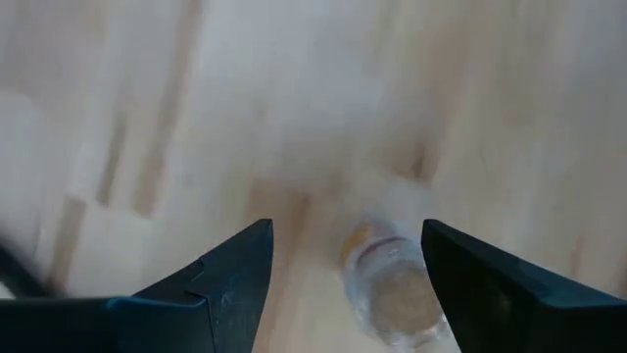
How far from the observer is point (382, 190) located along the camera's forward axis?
0.159 metres

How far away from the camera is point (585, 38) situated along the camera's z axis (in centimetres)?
15.7

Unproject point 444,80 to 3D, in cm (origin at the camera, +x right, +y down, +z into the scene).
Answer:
(6.2, -4.8, 15.6)

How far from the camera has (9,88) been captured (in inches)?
5.81

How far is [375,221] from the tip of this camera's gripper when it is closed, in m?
0.054

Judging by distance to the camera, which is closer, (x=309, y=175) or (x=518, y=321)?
(x=518, y=321)

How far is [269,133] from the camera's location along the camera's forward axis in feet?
0.507

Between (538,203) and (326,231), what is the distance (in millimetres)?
111

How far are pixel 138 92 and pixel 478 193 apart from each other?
17.5cm

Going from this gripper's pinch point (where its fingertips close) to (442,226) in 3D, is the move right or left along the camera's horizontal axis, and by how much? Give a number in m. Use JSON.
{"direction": "right", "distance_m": 0.027}

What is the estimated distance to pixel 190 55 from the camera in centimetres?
15.0

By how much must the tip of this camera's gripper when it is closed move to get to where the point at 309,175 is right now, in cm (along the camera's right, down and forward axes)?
(-1.5, -2.0, 4.8)

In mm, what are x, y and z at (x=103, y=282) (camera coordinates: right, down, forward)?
(-108, 52, 157)

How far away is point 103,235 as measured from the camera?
155 mm

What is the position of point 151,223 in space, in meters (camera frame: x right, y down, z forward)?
(-0.083, 0.022, 0.155)

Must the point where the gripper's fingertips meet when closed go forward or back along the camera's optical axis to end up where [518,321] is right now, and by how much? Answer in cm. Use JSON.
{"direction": "back", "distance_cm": 4.7}

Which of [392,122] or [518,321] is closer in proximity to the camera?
[518,321]

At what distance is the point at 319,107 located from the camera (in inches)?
6.09

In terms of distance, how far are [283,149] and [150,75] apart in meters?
0.072

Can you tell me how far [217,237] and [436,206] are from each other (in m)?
0.112

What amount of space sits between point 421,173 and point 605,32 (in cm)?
11.5

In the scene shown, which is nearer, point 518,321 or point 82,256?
point 518,321

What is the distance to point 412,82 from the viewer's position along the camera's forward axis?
15.6 centimetres

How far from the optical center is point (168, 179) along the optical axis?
15.4cm
